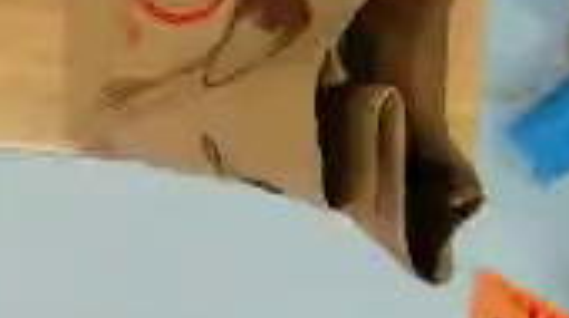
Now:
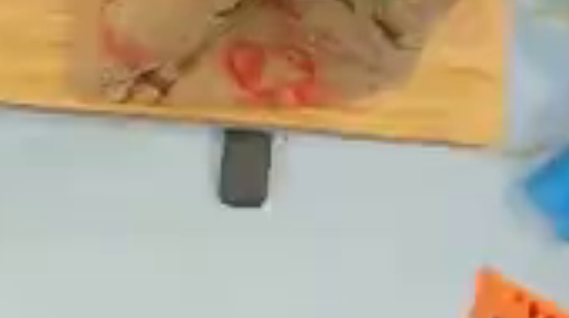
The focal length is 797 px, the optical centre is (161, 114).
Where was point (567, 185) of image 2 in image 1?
[550, 129]
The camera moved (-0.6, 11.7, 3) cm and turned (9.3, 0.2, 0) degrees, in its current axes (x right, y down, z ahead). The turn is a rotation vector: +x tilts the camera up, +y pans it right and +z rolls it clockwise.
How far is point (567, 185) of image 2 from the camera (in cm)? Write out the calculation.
In image 1: (550, 129)
Lens distortion: small
Without the rotation = (550, 129) rotated by (-9.3, -0.2, 0) degrees = (553, 260)
Parallax in y = 260 − 185 = 75 px
Pixels from centre = 260 − 114 = 146 px
Depth = (focal length × move down − pixels from centre × move ahead) / parallax = (797 × 11.7 − 146 × 3) / 75 = (9324.9 − 438) / 75 = 8886.9 / 75 = 118.5 cm
